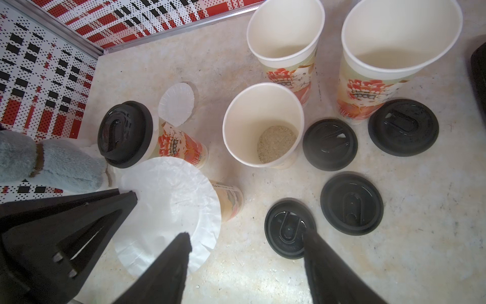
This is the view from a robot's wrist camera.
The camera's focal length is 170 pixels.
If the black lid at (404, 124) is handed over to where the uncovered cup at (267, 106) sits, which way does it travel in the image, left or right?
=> Left
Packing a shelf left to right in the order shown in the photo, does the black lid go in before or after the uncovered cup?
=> After
